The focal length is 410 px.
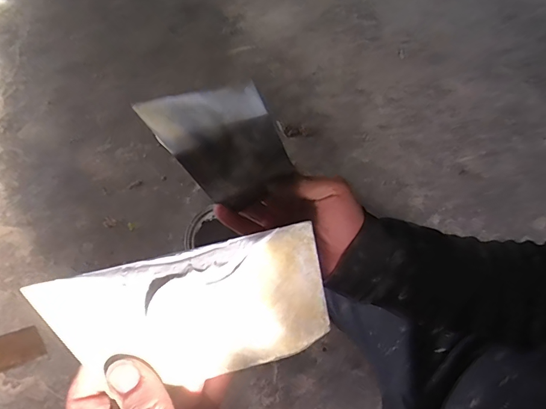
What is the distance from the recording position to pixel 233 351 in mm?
220

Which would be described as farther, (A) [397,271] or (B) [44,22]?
(B) [44,22]

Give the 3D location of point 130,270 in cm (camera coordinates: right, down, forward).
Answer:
(-7.0, 3.3, 20.1)

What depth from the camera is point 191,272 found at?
198 millimetres

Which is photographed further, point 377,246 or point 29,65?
point 29,65

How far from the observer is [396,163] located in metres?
1.018

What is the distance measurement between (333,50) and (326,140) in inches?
12.01

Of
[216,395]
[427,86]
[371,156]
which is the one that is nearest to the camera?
[216,395]

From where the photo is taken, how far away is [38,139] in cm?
107.0

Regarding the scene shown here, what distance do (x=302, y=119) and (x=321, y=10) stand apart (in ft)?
1.413

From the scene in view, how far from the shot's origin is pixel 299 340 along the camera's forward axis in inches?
8.90

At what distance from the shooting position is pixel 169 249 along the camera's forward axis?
948mm

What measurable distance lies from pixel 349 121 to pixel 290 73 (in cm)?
23.2

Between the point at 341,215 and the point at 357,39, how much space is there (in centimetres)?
95.4

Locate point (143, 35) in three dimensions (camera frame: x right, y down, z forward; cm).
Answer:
(-36.7, -47.9, 118.9)

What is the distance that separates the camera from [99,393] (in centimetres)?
21.0

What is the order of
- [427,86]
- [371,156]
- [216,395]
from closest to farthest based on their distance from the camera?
[216,395] < [371,156] < [427,86]

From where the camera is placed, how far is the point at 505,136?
41.68 inches

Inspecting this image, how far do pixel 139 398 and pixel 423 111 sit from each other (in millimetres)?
1033

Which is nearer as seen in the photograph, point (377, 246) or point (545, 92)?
point (377, 246)

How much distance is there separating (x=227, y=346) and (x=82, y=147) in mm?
976

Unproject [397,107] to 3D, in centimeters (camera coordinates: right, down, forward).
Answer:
(32.4, -25.1, 106.4)

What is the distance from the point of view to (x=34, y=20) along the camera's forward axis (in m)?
1.205
